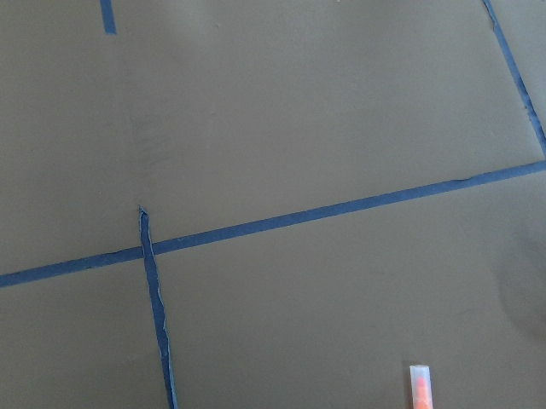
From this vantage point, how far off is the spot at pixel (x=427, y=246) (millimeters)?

367 millimeters.

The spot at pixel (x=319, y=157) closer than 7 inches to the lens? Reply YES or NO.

NO.

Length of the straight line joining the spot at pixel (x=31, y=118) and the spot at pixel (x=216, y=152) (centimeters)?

16.3 centimeters.

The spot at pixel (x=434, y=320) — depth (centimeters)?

35.3 centimeters.

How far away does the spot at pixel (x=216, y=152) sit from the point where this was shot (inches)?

14.2 inches.

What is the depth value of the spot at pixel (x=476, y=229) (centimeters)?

37.7 centimeters.

